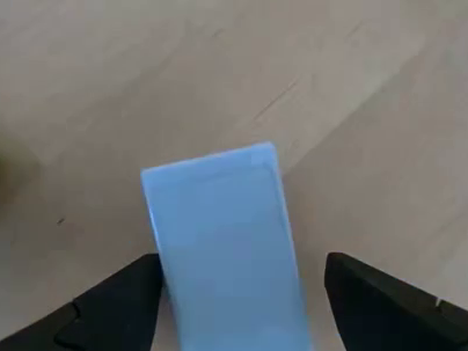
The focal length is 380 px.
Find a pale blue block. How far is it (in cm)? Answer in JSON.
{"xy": [216, 192], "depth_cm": 9.6}
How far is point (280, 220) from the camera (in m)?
0.098
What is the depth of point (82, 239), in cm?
10.5
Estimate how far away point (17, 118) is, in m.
0.100
